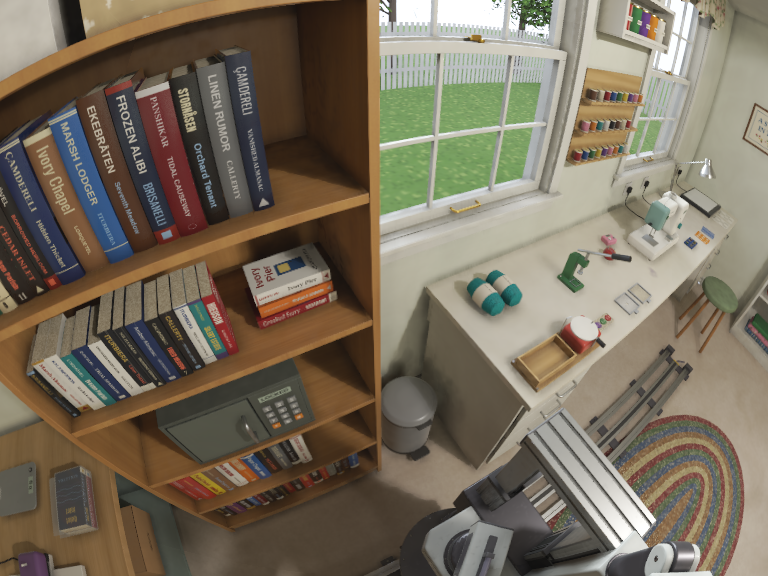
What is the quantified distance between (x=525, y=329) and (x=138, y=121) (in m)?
1.280

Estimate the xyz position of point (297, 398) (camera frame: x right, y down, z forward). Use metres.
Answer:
(-0.223, 0.285, 0.900)

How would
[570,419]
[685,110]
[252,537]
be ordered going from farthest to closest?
[685,110] → [252,537] → [570,419]

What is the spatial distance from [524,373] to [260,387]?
2.641 ft

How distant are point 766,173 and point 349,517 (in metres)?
3.750

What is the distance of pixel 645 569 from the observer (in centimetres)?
31.0

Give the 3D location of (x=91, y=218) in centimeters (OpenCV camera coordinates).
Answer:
(-42.7, -10.1, 41.1)

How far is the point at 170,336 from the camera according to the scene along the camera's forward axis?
62.0 centimetres

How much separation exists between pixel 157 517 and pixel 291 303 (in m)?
1.317

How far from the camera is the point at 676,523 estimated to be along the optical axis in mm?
1240

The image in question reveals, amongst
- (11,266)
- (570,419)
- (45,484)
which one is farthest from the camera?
(45,484)

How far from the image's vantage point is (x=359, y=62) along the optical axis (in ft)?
1.505

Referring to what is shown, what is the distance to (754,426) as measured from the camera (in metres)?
1.532

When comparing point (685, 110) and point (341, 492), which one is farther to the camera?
point (685, 110)

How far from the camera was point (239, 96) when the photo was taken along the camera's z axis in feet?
1.400

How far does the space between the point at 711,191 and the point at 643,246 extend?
5.714 feet

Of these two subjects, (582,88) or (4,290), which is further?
(582,88)

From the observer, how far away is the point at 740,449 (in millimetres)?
1446

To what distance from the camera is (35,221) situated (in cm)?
35.4

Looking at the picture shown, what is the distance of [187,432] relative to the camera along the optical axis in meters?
0.768

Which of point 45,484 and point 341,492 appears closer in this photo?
point 45,484

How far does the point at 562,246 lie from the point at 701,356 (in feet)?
5.721

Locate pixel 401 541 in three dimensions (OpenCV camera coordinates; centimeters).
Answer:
(7.8, 113.7, 137.6)
